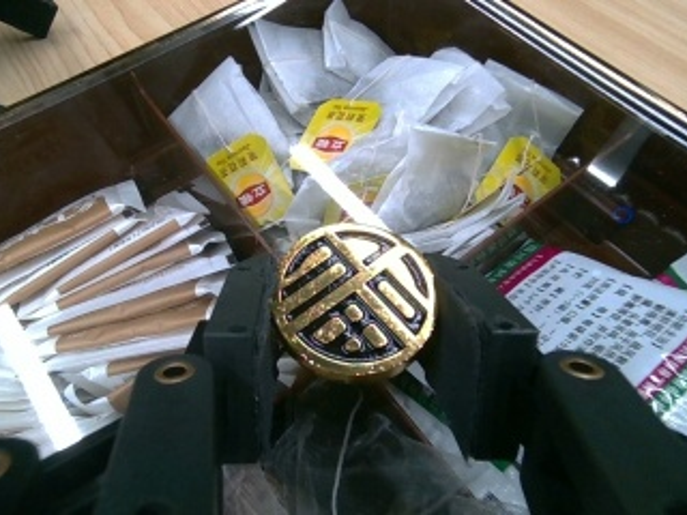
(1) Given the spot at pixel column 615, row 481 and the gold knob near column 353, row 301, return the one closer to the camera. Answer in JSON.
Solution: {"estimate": "spot at pixel column 615, row 481"}
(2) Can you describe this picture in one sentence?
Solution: A black gripper holds a decorative gold and black piece above a dark brown divided box containing tea bags with yellow tags, brown and white paper sticks, and other packets.
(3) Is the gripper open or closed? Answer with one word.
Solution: Closed
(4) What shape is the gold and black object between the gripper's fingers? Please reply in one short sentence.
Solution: It is round, like a disc.
